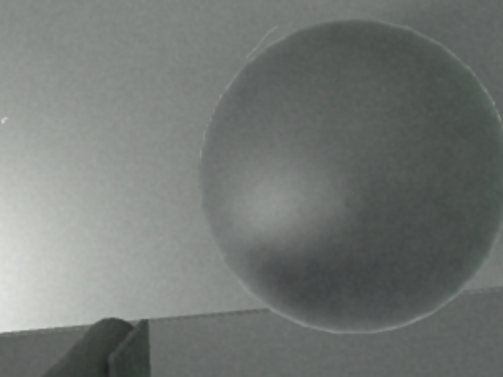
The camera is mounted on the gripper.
Which has the lower depth value, the ball at (355, 176) or point (253, 317)? ball at (355, 176)
What's the camera's distance to point (205, 140) in centimeters? Digits only. 14
Would point (40, 371) be more than 54 cm from the camera in this shot? Answer yes or no. Yes.
What's the distance from my viewpoint to point (242, 39) in centimeters? Digits only. 18
i need the depth for point (306, 274)
Use centimeters. Digits only. 12
